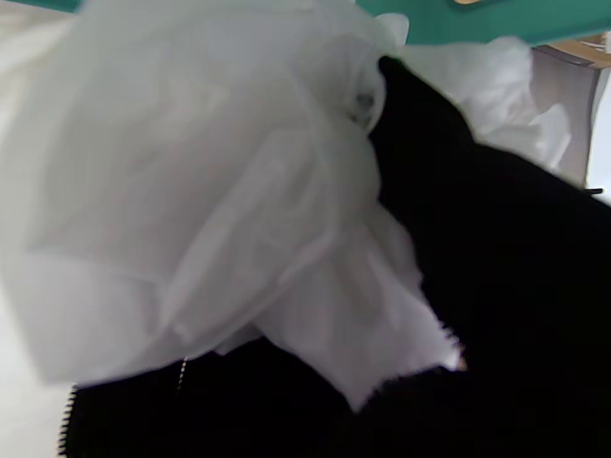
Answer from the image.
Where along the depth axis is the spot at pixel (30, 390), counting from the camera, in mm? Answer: 327 millimetres
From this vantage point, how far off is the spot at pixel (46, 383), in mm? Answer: 333 millimetres
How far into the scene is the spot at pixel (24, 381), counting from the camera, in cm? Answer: 32 centimetres
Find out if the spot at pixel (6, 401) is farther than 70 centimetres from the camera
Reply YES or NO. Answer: NO
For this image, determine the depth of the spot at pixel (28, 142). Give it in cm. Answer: 29 centimetres
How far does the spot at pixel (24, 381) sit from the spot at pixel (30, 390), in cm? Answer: 1 centimetre
